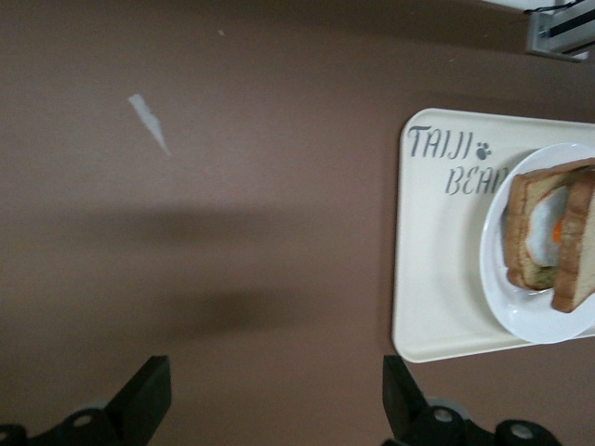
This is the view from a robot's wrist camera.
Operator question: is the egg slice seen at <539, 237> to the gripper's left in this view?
no
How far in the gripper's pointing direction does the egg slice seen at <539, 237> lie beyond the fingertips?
22.0cm.
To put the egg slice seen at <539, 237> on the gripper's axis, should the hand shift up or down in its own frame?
Up.
